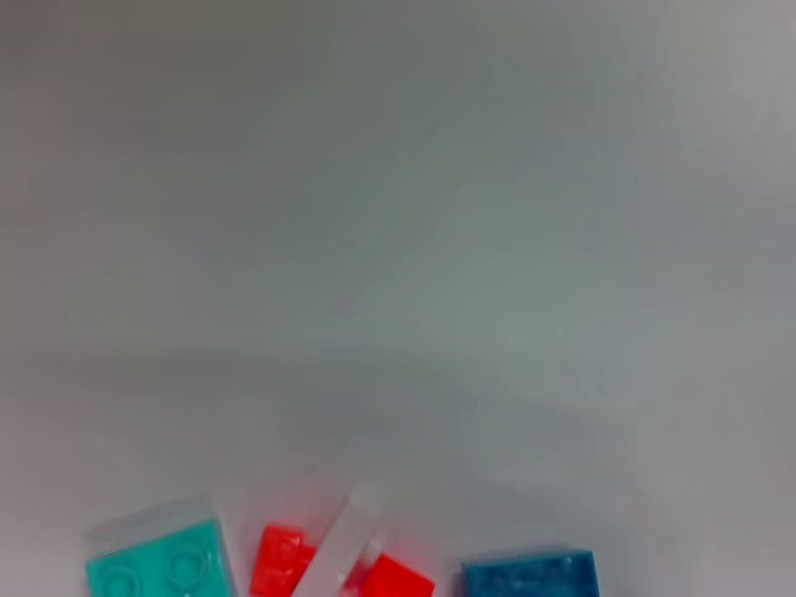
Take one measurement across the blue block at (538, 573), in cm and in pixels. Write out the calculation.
Real size ≈ 3.3 cm
Edge pixels: (460, 573), (596, 573)
Size in the image = 596 - 460 = 136 px
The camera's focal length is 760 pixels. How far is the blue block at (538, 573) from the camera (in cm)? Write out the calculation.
Depth = focal length * real size / size in the image = 760 * 3.3 / 136 = 18.4 cm
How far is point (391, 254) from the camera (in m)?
0.208
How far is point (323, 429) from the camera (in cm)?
19.7
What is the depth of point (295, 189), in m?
0.210
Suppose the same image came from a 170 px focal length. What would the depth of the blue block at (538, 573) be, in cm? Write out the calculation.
Depth = focal length * real size / size in the image = 170 * 3.3 / 136 = 4.1 cm
